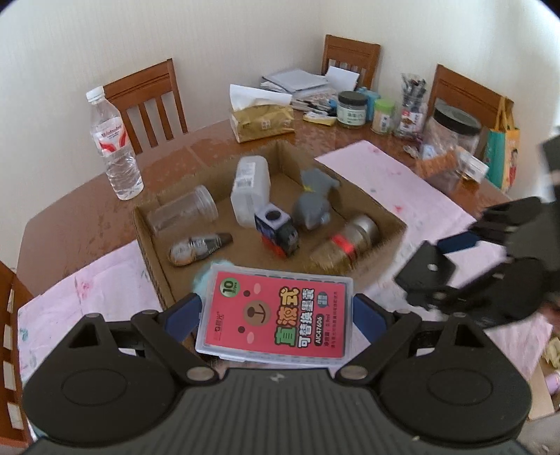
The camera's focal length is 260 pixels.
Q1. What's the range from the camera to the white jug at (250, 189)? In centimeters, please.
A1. 30.8 centimeters.

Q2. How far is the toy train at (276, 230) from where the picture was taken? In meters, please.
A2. 0.278 meters.

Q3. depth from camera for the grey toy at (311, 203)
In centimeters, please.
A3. 30.1 centimeters.

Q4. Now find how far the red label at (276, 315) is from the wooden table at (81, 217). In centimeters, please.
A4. 49.2 centimeters.

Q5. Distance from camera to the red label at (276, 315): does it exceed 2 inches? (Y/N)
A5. Y.

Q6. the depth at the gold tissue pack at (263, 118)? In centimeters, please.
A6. 51.0 centimeters.

